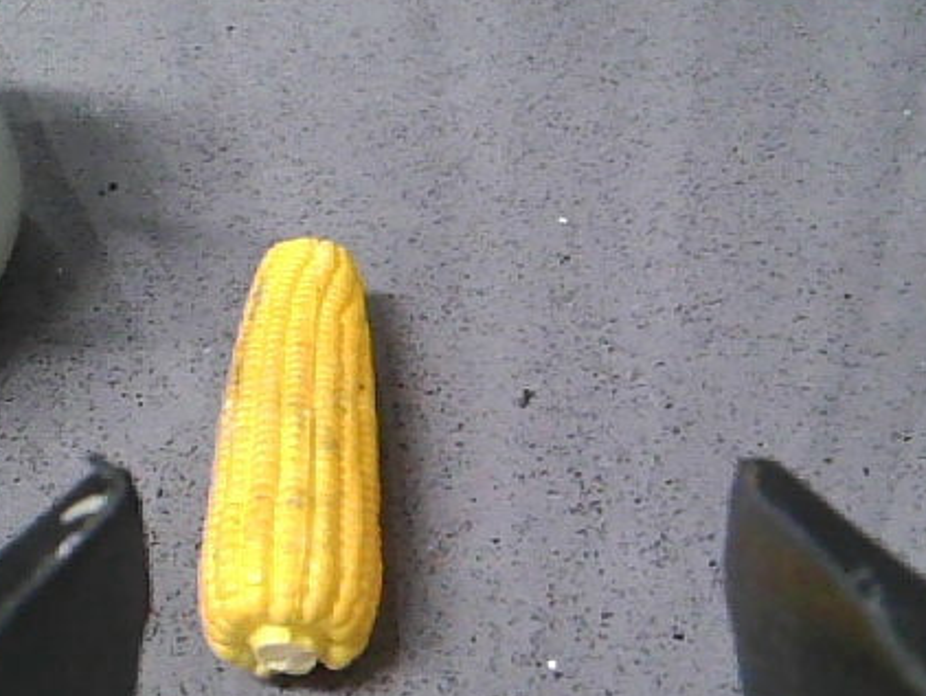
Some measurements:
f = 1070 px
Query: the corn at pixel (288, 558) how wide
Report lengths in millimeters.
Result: 47mm
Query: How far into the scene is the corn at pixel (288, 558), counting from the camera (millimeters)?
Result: 284mm
